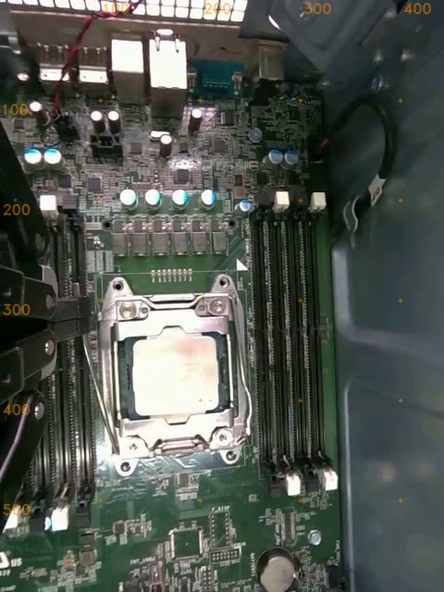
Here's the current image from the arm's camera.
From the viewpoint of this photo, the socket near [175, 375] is 19 centimetres away.
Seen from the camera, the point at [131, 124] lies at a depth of 19 centimetres.
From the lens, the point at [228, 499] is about 20 centimetres away.
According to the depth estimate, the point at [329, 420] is 21 centimetres from the camera.
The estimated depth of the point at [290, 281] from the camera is 20 centimetres.
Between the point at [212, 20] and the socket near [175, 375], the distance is 17 centimetres.
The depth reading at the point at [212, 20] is 16 centimetres.
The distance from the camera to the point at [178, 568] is 19 centimetres.
